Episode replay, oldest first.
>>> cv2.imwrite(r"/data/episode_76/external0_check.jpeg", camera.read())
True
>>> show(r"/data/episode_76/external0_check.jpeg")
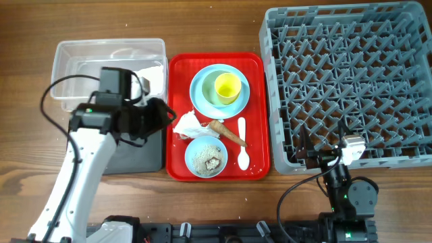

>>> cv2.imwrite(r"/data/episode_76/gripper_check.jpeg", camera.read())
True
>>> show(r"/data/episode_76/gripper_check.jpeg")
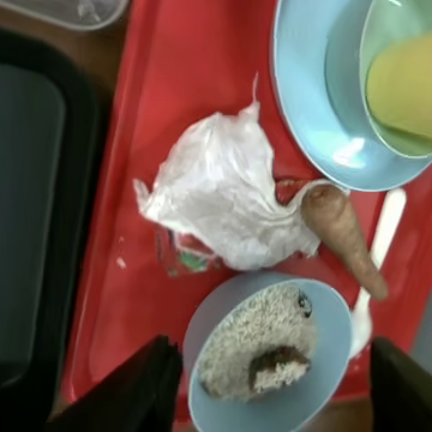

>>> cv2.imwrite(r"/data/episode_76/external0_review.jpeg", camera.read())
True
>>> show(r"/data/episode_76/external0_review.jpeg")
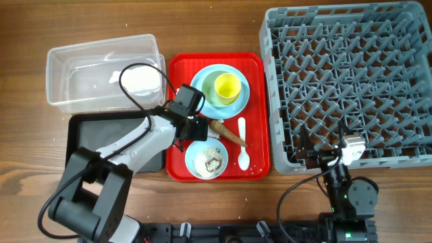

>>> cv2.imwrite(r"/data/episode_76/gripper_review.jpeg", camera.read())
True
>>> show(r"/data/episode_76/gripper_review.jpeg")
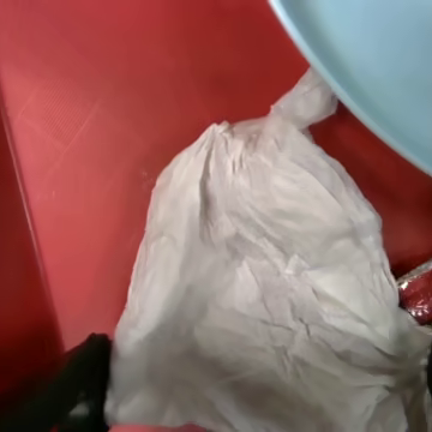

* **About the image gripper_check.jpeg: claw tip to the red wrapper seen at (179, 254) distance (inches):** 6.1
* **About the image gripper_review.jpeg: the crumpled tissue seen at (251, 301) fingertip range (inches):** 0.7
